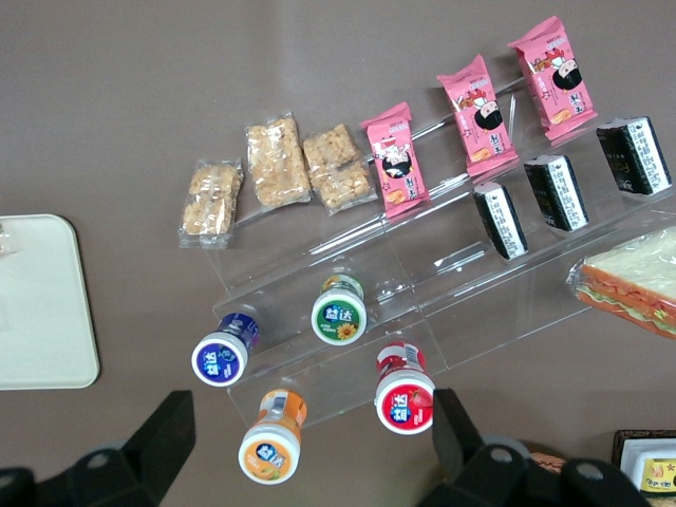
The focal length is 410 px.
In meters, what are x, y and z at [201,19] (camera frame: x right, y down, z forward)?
(-0.181, -0.300, 0.515)

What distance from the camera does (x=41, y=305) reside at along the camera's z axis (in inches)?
23.65

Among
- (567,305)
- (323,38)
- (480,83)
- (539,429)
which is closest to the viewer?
(480,83)

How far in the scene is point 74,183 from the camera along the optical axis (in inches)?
22.21

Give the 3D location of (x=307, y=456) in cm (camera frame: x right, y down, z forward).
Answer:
(-5.4, 31.6, 63.1)

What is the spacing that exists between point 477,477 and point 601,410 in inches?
25.26

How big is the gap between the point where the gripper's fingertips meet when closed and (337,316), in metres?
0.253

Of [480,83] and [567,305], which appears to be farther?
[567,305]

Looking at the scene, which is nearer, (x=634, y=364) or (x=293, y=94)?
(x=293, y=94)

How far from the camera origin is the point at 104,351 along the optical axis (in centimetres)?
61.2

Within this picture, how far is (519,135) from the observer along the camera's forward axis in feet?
1.703

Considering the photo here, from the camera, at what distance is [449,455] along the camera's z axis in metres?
0.115

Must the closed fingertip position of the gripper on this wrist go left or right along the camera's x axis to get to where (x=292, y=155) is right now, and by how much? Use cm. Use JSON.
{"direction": "left", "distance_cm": 5.4}

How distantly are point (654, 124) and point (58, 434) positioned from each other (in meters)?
0.973

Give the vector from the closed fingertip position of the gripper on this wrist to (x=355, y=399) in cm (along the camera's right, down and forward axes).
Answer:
(2.9, 16.2, 44.6)

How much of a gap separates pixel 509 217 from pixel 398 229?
0.576ft

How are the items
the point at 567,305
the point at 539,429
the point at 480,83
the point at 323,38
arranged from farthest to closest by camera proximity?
1. the point at 539,429
2. the point at 567,305
3. the point at 323,38
4. the point at 480,83

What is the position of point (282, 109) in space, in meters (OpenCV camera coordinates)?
(-0.079, -0.189, 0.531)

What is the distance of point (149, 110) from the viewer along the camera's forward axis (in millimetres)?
540

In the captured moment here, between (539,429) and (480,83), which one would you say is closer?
(480,83)

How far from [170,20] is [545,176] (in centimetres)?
49.1

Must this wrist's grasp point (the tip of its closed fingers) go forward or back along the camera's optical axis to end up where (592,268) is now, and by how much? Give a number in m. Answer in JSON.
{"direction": "forward", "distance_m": 0.221}

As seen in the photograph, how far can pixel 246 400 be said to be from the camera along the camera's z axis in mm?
605

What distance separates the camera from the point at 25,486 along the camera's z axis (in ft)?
0.296

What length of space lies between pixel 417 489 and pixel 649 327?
0.443m

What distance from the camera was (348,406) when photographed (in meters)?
0.597

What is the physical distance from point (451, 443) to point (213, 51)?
552 mm
